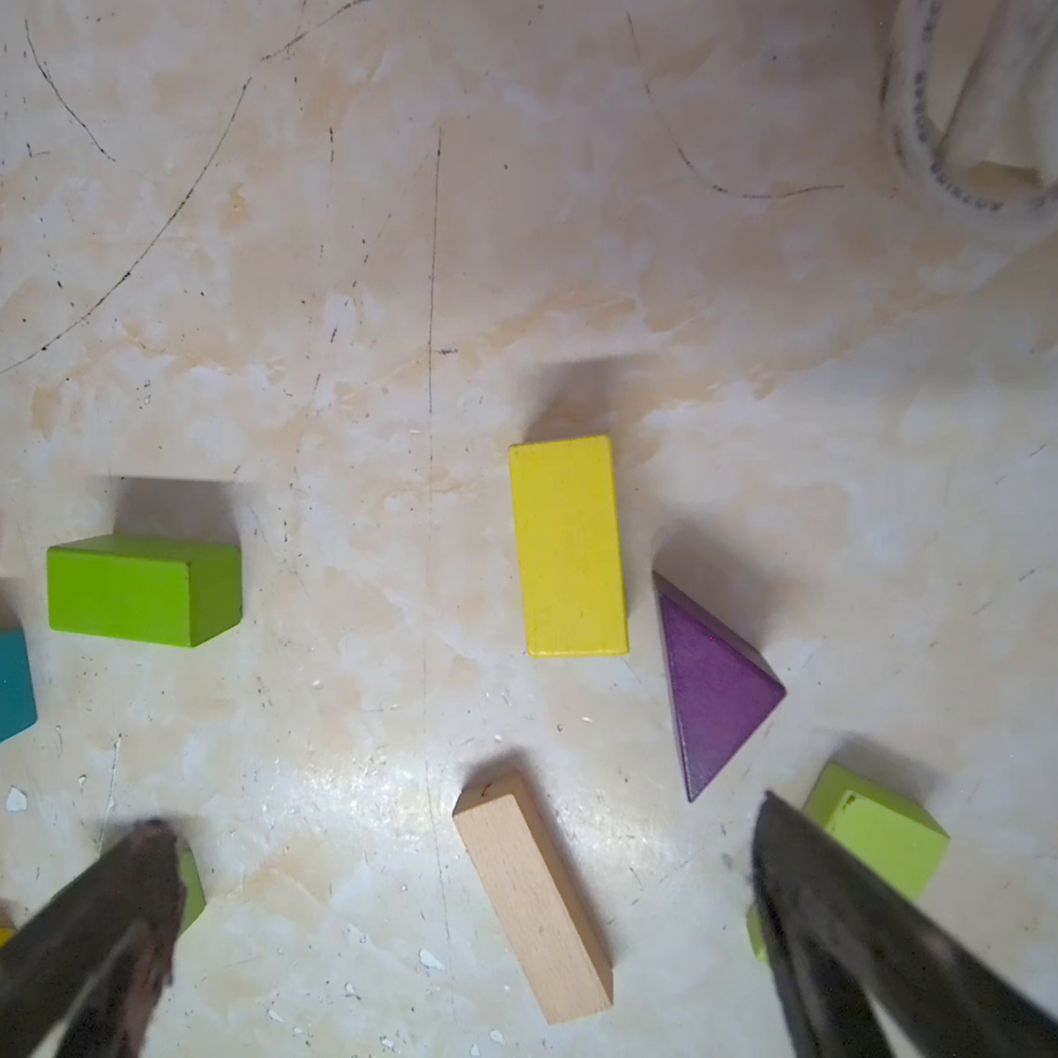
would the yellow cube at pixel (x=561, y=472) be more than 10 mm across yes
